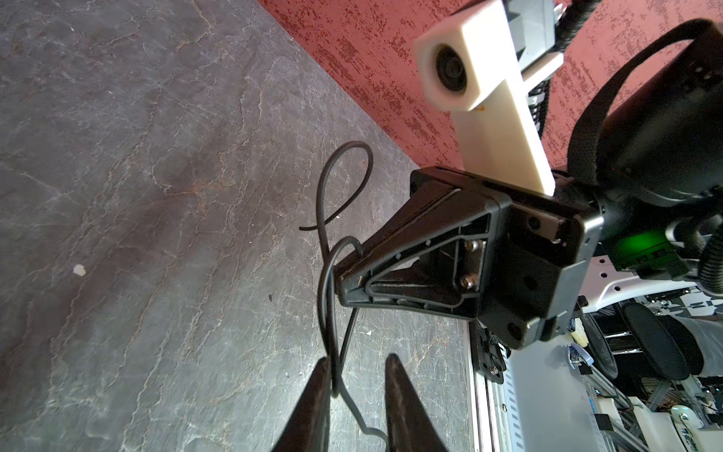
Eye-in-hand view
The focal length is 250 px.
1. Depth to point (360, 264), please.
Approximately 4.7 inches.
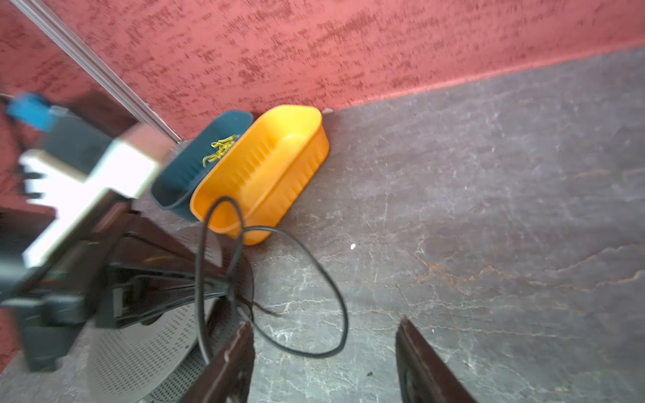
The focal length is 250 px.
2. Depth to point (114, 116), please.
Approximately 5.1 inches.
